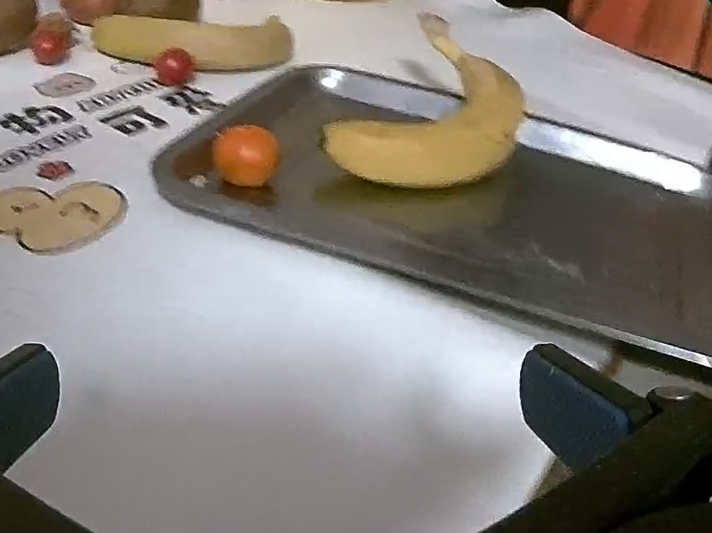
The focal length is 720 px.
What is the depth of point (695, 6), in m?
0.868
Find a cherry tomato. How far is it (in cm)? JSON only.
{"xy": [174, 66], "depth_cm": 45.1}
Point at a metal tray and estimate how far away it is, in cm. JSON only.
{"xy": [616, 257], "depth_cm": 32.7}
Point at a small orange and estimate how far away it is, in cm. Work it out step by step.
Pixel: (246, 155)
Edges: (211, 157), (279, 157)
Span in pixels = 279 - 211 = 68 px
Actual span ≈ 3.3 cm
Depth = focal length * actual span / span in pixels = 720 * 3.3 / 68 = 34.9 cm
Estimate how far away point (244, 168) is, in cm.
34.7
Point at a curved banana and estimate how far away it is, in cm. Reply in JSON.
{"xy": [435, 138], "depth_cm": 36.4}
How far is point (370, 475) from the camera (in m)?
0.213
